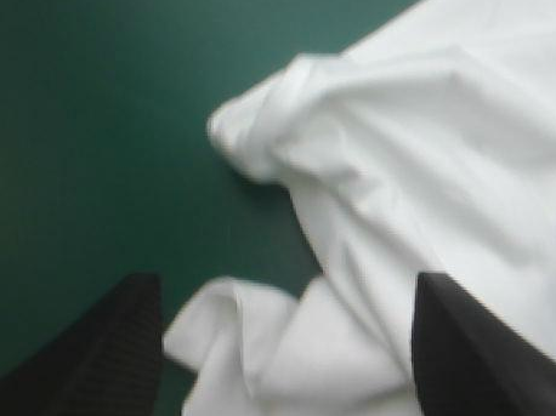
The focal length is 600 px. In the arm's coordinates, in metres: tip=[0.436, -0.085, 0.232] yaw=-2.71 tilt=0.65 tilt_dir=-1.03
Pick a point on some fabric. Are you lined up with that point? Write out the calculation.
Fabric: pixel (488, 143)
Going straight down, the gripper lands at: (320, 323)
Error right in the image ≈ 0.082 m
Error up in the image ≈ 0.077 m
Image right, in the arm's axes = (cos(yaw), sin(yaw)) = (cos(-2.71), sin(-2.71)) = (-0.908, -0.418)
Image up, in the arm's axes = (-sin(yaw), cos(yaw)) = (0.418, -0.908)
Move = error right · image right + error up · image up = 0.082 · (-0.908, -0.418) + 0.077 · (0.418, -0.908) = (-0.042, -0.104) m
Target = tip + move = (0.436, -0.085) + (-0.042, -0.104) = (0.394, -0.189) m
Length of the move = √((-0.042)² + (-0.104)²) = 0.112 m
Lined up (within 0.02 m)? 0.112 ≥ 0.02, so no
